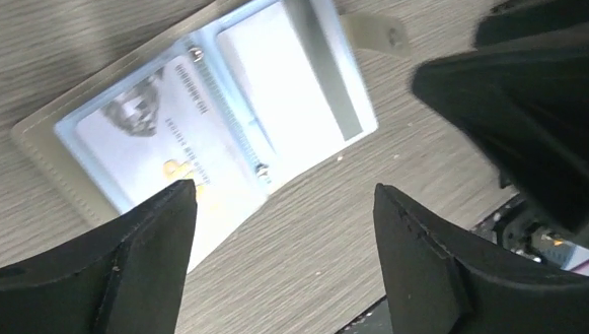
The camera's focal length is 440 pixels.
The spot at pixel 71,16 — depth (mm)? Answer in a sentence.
The spot at pixel 71,16 lies at roughly 169 millimeters from the camera.

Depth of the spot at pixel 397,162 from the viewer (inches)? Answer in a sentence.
The distance from the camera to the spot at pixel 397,162 is 11.9 inches.

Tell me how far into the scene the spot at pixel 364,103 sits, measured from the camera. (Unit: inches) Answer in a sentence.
Along the camera's viewing axis, the spot at pixel 364,103 is 9.3 inches out.

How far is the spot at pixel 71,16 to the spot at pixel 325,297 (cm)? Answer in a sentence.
The 3D distance between the spot at pixel 71,16 and the spot at pixel 325,297 comes to 22.9 centimeters.

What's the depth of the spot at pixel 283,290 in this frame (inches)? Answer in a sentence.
The camera is separated from the spot at pixel 283,290 by 11.0 inches.

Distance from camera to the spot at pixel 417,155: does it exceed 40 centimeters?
No.

